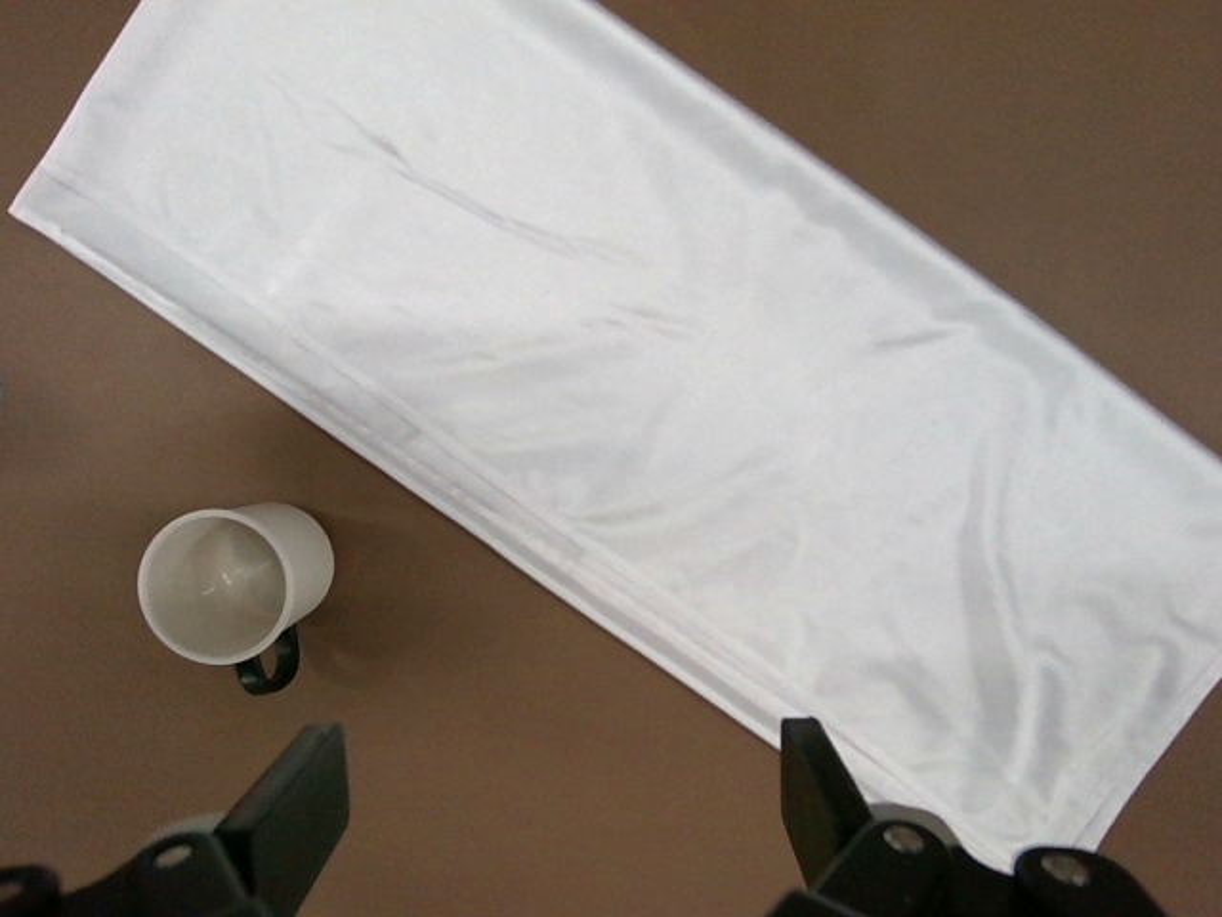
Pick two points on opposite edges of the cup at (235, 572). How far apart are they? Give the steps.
True size ≈ 10.2 cm
Edges: (201, 661), (263, 503)
Apparent size = √((263 − 201)² + (661 − 503)²) = 170 px
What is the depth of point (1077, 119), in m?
0.518
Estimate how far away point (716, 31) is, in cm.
51.1
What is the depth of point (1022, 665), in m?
0.532
